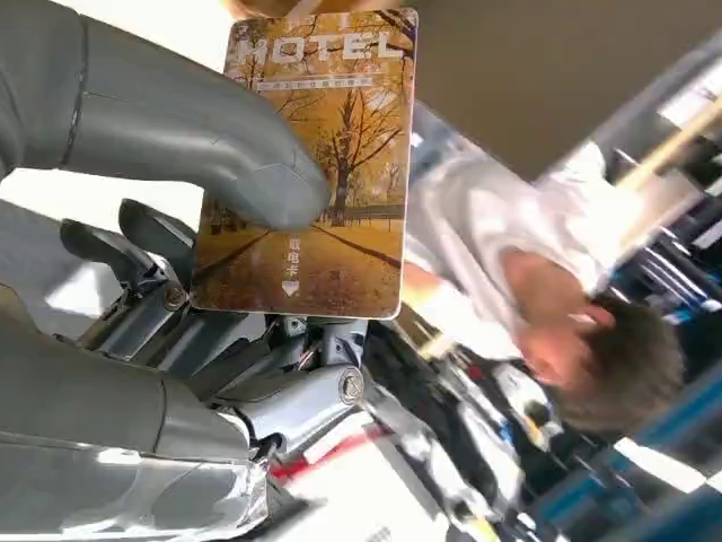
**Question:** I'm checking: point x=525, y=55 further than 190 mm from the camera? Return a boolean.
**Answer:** true

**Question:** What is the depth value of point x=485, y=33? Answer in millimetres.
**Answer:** 408

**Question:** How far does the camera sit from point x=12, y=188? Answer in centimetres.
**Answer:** 35.2

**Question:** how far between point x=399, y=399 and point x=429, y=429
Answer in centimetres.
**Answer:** 18.7

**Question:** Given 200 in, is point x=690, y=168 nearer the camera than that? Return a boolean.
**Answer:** true

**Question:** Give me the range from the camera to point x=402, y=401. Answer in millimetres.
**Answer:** 2038

